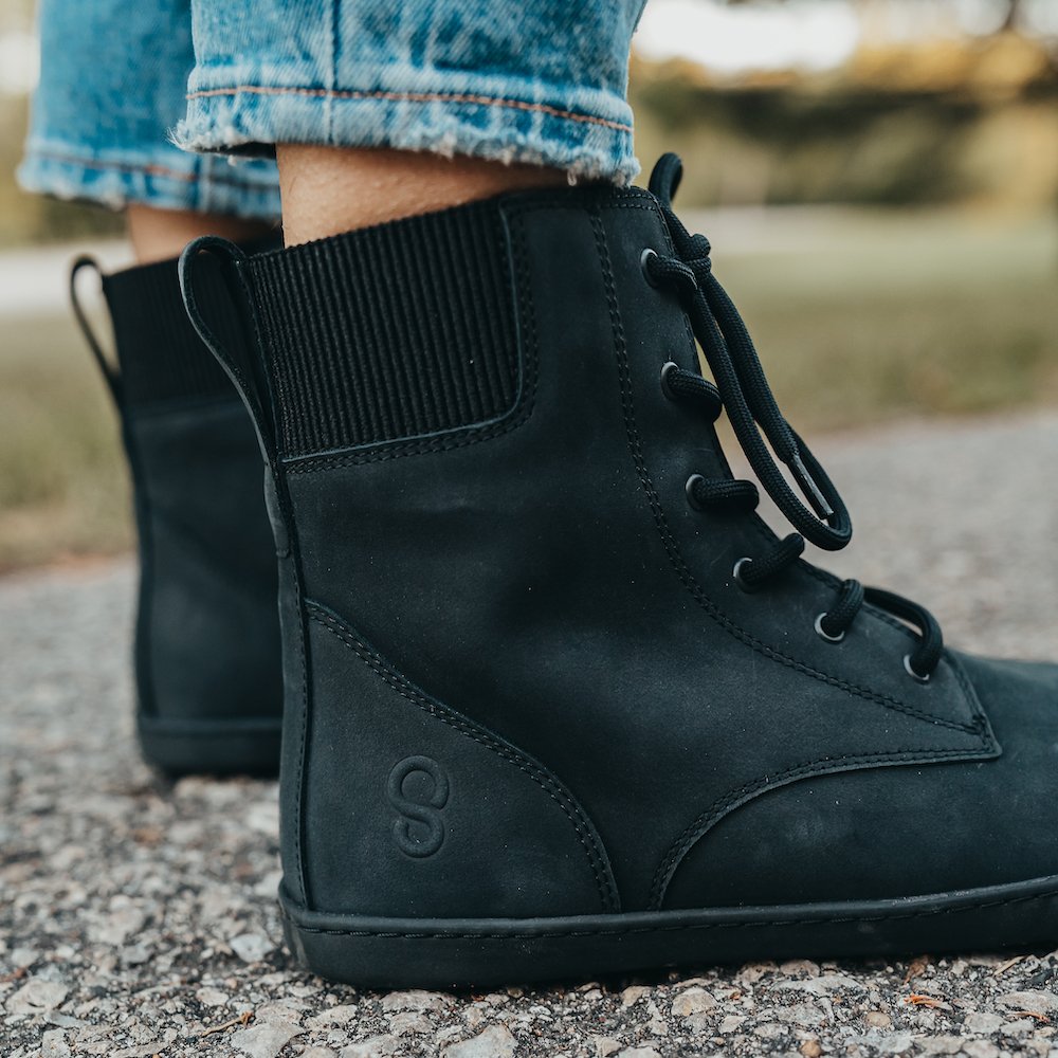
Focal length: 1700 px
**Question:** Camera distance of the black leather boot located at 194,537, in centimetres? A rough figure will do. Spell it out.
**Answer:** Fifty-seven centimetres.

**Question:** Range to the point at 914,820, in centimetres? A rough figure will do. Spell it out.
**Answer:** Forty-two centimetres.

**Question:** From the camera, how far is the black shoelace located at 752,434, in centimetres? A rough figure will do. Spell it out.
**Answer:** Forty-four centimetres.

**Question:** Work out whether the ribbed elastic cuff located at 390,329 or the point at 1,773 is the more distant one.
**Answer:** The point at 1,773.

**Question:** Estimate the distance from the camera to the frayed denim hem located at 411,128. (in centimetres) A rough figure will do. Spell it out.
**Answer:** Thirty-eight centimetres.

**Question:** what depth is the heel pull loop located at 223,353 at
(in centimetres) A rough figure will do. Spell it out.
**Answer:** Forty-two centimetres.

**Question:** Camera-wise, the point at 116,287 or the point at 662,906, which is closer?
**Answer:** The point at 662,906.

**Question:** Based on this photo, what's the distance between the black shoelace located at 752,434 and the heel pull loop located at 223,353, in centimetres? A rough figure will do. Spell it out.
**Answer:** Fourteen centimetres.

